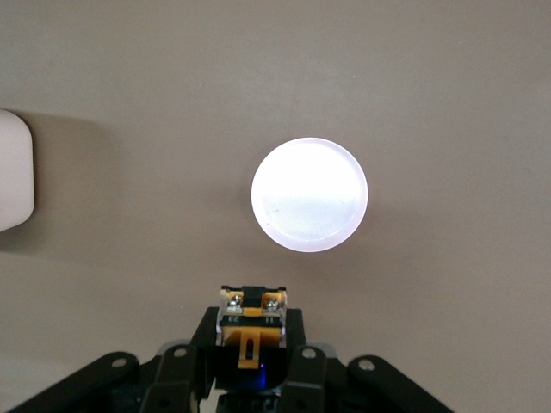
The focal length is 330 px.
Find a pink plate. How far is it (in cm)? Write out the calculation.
Position in the image: (311, 194)
Opposite edges: (268, 235), (350, 154)
Size in the image = sqrt((350 - 268)^2 + (235 - 154)^2) = 115 px
Real size: about 18.5 cm
Depth = focal length * real size / size in the image = 330 * 18.5 / 115 = 53.1 cm
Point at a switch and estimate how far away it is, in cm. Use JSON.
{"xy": [252, 312], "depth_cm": 13.8}
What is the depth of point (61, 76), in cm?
54.7
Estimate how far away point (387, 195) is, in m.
0.538
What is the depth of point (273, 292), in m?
0.152
